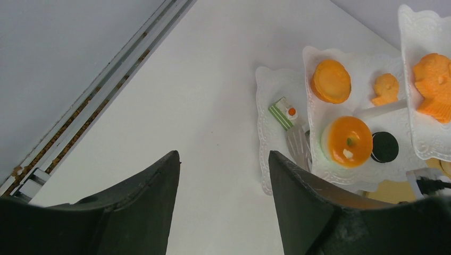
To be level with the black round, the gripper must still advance 4.2 inches.
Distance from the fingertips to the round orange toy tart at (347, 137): 8.4 inches.
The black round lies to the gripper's right.
